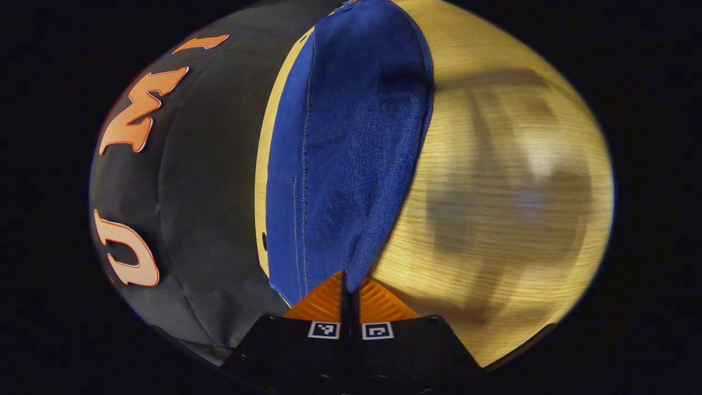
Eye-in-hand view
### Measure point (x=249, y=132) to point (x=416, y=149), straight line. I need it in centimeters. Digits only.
59.1

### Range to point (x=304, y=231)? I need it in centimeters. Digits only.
20.9

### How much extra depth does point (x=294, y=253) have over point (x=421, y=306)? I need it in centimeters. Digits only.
14.9

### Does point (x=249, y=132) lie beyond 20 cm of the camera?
yes

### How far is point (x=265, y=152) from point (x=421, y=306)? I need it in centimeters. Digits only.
48.2

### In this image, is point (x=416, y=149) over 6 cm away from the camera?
yes

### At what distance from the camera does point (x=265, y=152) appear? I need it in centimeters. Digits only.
41.6

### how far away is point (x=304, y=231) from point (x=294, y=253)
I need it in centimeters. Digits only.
6.5

